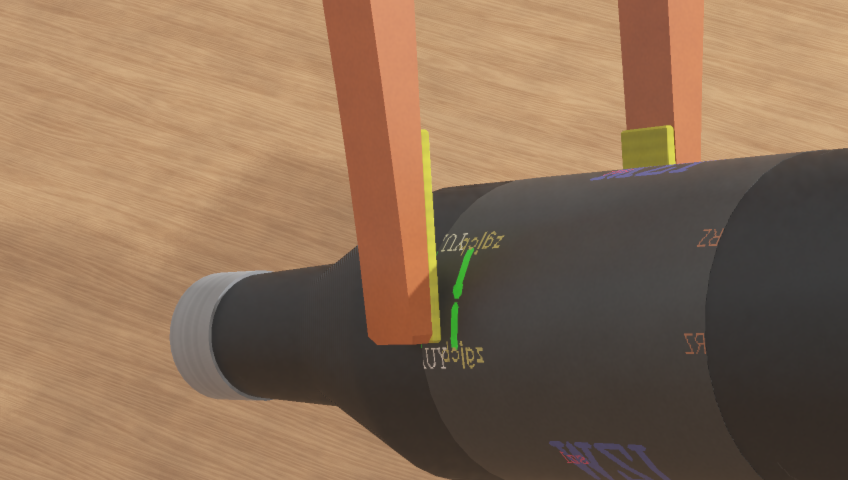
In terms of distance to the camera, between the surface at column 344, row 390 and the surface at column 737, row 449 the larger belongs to the surface at column 344, row 390.
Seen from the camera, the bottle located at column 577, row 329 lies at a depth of 38 cm.
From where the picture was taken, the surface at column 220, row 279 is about 52 cm away.
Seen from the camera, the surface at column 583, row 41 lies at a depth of 196 cm.
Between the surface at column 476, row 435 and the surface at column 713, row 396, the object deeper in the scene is the surface at column 476, row 435.
